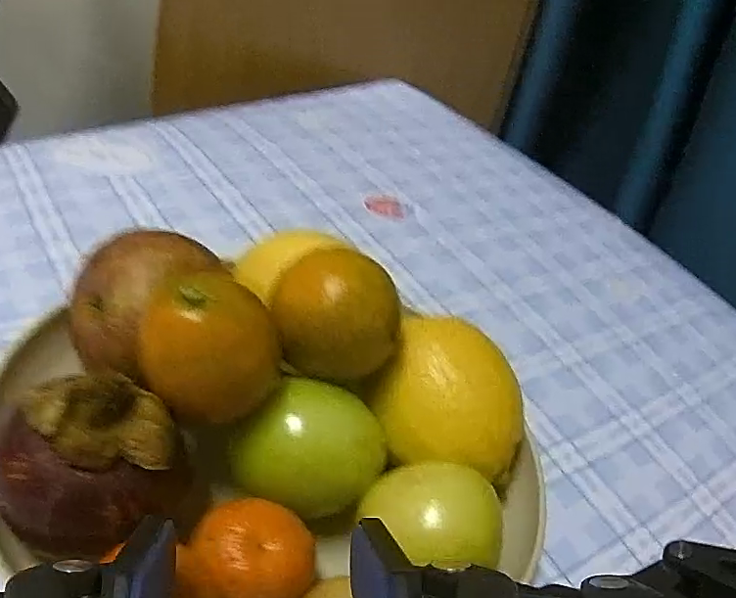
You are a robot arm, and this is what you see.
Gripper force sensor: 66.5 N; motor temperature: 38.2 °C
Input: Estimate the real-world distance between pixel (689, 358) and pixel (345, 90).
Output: About 0.343 m
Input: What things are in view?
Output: Assorted fruit, a plate, a tablecloth, dark blue fabric, gripper fingers
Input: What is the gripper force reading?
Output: 66.5 N
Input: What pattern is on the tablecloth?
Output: Checks and stripes
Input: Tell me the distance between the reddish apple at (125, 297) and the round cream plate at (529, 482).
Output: About 0.152 m
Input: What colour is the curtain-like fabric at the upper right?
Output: It is dark blue.
